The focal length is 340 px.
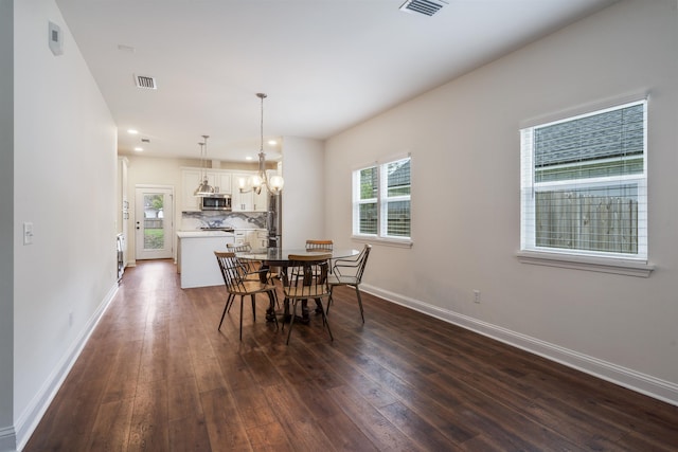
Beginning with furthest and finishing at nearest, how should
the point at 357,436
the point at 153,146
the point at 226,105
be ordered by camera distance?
the point at 153,146, the point at 226,105, the point at 357,436

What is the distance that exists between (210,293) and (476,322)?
12.8 feet

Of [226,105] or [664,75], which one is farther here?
[226,105]

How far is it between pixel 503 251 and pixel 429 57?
2.02m

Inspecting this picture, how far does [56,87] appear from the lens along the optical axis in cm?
251

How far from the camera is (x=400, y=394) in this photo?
229 cm

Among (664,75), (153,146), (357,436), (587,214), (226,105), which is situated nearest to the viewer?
(357,436)

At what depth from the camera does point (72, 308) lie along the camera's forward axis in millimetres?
2934

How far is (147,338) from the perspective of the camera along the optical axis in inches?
133

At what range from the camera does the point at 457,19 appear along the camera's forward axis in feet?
8.75

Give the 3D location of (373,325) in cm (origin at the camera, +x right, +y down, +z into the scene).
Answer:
(38, 110, 373)

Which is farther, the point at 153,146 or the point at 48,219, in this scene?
the point at 153,146

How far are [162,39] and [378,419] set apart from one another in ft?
11.3

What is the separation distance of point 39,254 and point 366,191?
4.19 m

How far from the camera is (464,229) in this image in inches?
145

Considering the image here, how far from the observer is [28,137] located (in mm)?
1954

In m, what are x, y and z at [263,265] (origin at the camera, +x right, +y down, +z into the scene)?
(-0.86, 0.45, 3.84)

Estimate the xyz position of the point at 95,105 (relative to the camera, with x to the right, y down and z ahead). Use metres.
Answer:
(-2.81, -1.40, 3.90)

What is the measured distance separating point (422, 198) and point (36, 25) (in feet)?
12.3

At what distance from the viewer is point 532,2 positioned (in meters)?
2.46

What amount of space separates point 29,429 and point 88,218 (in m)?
2.24

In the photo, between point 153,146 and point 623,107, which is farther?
point 153,146

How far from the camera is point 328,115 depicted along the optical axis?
514 centimetres
